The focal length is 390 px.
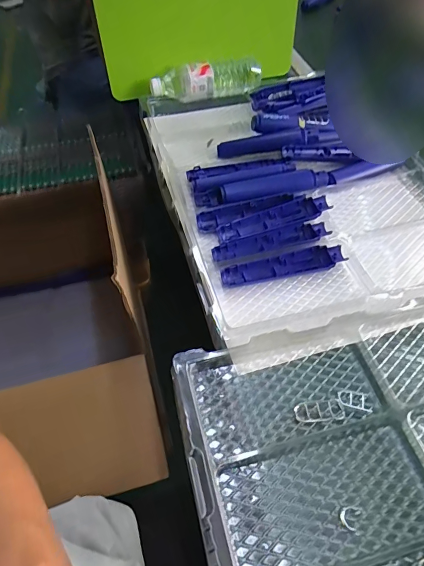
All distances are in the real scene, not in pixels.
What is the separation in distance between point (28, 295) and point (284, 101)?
2.248ft

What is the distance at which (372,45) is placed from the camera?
126.1 cm

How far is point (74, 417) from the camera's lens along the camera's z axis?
0.59 meters

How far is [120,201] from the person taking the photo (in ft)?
3.37

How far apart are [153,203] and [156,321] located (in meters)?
0.48

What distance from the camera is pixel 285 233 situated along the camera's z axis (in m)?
0.56

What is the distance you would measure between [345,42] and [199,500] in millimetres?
1387

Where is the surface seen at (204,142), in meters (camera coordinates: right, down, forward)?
(-0.013, -0.260, 0.721)

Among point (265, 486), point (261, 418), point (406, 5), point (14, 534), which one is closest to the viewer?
point (14, 534)

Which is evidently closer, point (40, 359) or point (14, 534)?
point (14, 534)

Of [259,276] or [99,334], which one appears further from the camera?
[99,334]

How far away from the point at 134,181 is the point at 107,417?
0.66m

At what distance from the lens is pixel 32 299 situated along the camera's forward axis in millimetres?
868

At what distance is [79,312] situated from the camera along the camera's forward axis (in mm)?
841

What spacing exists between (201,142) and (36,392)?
503mm

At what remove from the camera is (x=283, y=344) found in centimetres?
45.2

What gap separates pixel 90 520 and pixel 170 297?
90.5 centimetres

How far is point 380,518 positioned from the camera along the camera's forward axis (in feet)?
1.16

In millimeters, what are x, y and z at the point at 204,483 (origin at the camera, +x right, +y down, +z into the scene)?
(-7, 181, 353)

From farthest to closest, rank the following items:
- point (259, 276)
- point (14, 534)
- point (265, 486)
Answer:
point (259, 276) > point (265, 486) > point (14, 534)

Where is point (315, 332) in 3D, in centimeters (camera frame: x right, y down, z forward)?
(12.2, 5.8, 45.9)

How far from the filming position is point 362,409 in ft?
1.35

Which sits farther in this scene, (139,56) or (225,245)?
(139,56)
